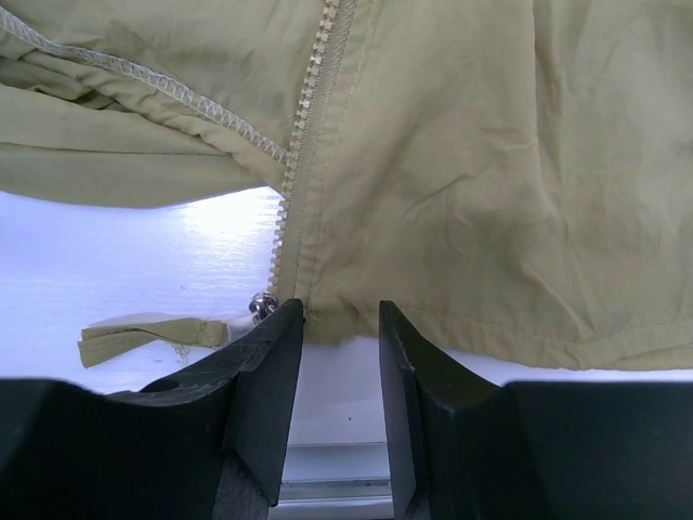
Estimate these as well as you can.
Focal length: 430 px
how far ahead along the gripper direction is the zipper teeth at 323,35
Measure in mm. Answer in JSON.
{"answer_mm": 56}
